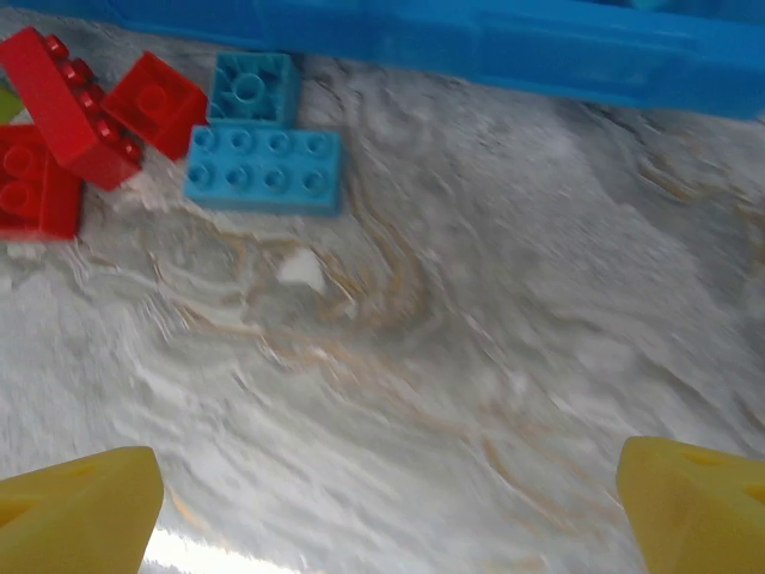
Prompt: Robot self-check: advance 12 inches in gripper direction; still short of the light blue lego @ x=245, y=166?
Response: No.

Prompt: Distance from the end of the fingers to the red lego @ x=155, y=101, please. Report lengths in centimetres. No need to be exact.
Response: 19 centimetres in a straight line.

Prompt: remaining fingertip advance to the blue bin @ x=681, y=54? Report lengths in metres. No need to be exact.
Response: Still 0.10 metres.

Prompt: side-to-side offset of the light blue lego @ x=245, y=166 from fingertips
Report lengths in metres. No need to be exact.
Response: About 0.06 metres left.

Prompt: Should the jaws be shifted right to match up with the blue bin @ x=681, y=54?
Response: Yes.

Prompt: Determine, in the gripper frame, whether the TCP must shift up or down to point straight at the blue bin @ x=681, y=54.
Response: Move the gripper up.

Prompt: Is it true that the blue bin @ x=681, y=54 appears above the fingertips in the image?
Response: Yes.

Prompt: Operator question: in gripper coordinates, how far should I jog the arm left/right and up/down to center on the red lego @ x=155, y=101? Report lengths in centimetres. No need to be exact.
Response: It's 10 centimetres left and 6 centimetres up.

